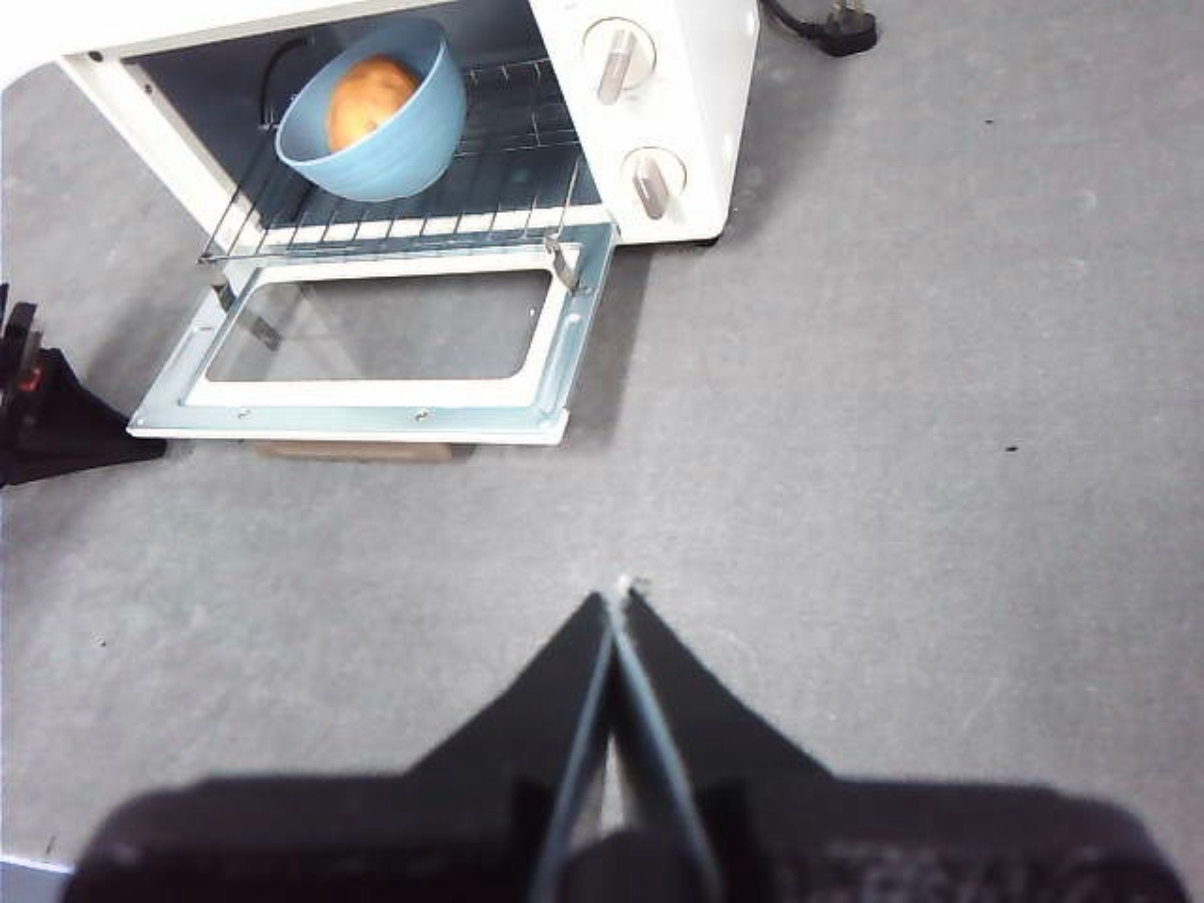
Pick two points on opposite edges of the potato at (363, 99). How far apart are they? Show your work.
Physical size ~ 6.0 cm
Edge pixels: (327, 136), (399, 64)
Size in the image = sqrt((399 - 327)**2 + (136 - 64)**2) = 102 px
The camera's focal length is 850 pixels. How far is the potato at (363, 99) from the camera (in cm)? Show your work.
Depth = focal length * physical size / size in the image = 850 * 6.0 / 102 = 50.0 cm
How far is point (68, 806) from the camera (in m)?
0.445
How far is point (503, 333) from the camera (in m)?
0.552
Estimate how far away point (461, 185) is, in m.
0.579
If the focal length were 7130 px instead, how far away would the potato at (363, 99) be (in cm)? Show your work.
Depth = focal length * physical size / size in the image = 7130 * 6.0 / 102 = 419.4 cm
